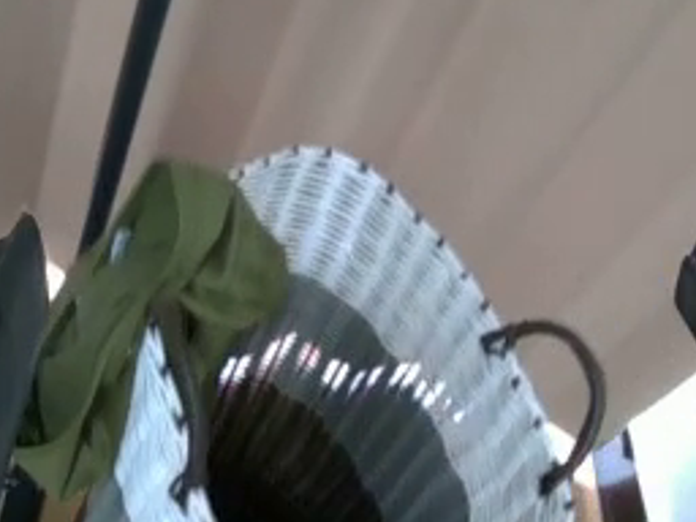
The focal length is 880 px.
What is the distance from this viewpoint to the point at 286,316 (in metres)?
0.946

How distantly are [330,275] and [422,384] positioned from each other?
151mm

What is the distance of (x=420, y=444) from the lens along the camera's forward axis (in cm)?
85.9

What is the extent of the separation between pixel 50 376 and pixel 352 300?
356 mm

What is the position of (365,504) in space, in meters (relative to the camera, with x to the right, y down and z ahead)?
(0.018, 0.269, 0.962)

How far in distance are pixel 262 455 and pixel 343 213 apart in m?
0.316

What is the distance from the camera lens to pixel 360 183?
2.748 ft

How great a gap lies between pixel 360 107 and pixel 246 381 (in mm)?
332

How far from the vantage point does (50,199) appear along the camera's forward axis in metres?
1.041

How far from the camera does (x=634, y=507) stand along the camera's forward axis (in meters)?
1.244

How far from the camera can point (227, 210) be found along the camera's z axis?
60.0 cm

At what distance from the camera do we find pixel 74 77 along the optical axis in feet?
2.981

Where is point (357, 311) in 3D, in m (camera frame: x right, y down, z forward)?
(0.008, 0.052, 0.891)

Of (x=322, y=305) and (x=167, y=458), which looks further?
(x=322, y=305)

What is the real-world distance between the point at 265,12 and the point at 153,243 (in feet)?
1.187

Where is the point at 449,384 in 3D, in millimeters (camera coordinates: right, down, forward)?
(92, 114, 809)

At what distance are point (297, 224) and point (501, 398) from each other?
274 mm

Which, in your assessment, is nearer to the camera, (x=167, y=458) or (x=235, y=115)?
(x=167, y=458)

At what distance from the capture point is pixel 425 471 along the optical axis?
86.2 cm

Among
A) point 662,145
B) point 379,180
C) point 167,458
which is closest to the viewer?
point 167,458

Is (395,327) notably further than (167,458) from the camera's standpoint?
Yes

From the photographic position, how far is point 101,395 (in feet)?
2.031

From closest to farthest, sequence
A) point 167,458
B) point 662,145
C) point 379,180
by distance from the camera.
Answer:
1. point 167,458
2. point 379,180
3. point 662,145
